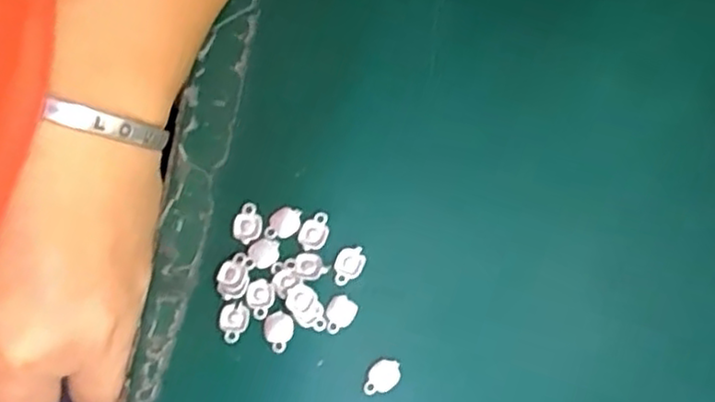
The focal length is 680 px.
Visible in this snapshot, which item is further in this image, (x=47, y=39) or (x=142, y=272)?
(x=142, y=272)

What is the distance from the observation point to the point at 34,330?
20.4 centimetres

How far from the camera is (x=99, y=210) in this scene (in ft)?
0.69

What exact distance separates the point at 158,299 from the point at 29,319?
0.04 meters

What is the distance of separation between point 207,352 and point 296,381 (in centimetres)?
3.2

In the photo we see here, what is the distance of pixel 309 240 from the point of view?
9.61 inches

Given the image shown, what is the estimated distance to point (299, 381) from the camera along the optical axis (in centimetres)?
23.7

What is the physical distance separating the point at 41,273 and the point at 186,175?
0.06 meters

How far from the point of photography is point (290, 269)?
0.790 feet

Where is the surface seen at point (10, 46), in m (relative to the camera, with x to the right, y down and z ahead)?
(-0.095, -0.042, 0.185)

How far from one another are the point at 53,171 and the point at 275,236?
77 mm

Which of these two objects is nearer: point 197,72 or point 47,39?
point 47,39

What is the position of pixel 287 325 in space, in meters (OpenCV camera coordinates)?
(-0.024, 0.044, 0.238)

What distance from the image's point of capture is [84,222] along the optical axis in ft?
0.68

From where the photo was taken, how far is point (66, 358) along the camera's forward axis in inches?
8.41

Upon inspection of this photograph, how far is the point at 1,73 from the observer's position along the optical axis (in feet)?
0.61

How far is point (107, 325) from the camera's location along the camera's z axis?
0.22 m

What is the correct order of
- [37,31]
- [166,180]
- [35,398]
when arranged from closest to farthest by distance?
1. [37,31]
2. [35,398]
3. [166,180]

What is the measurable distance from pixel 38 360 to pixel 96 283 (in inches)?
1.12

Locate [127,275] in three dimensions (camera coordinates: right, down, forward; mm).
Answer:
(-76, 24, 224)

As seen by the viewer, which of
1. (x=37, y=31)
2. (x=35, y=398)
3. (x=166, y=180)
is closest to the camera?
(x=37, y=31)

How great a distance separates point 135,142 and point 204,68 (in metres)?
0.05

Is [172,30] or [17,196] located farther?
[172,30]
